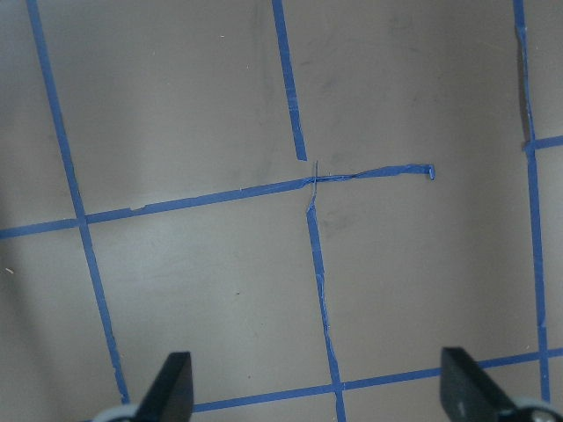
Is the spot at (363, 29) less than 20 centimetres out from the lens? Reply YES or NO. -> NO
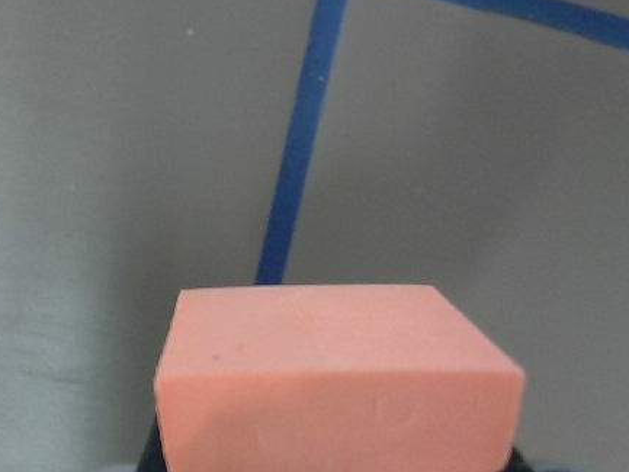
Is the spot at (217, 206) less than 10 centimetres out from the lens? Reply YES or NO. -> NO
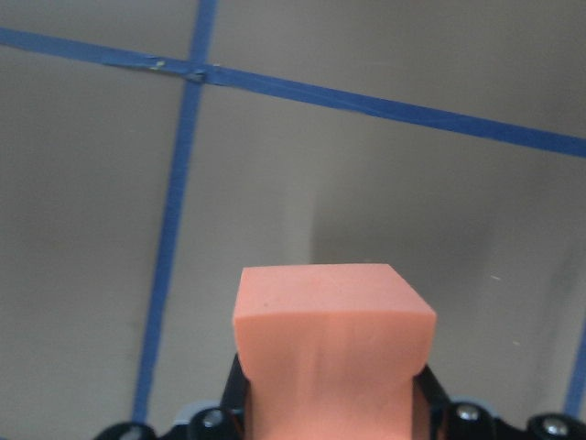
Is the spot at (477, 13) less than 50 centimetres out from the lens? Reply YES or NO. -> YES
